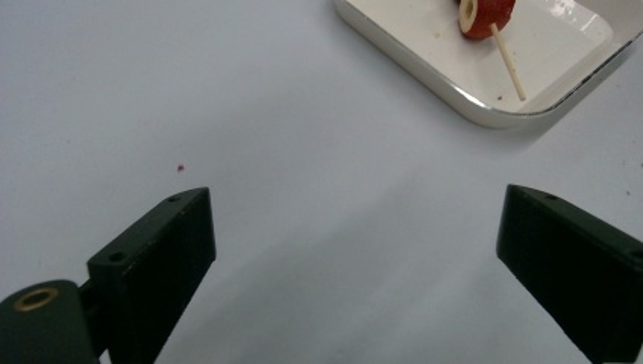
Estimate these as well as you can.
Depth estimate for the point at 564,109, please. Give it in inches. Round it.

7 inches

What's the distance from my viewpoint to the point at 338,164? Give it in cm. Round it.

15 centimetres

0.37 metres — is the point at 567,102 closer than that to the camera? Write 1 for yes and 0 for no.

1

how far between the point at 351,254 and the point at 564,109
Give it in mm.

143 millimetres

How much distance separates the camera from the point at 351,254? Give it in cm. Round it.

13 centimetres

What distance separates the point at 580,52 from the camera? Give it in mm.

194 millimetres

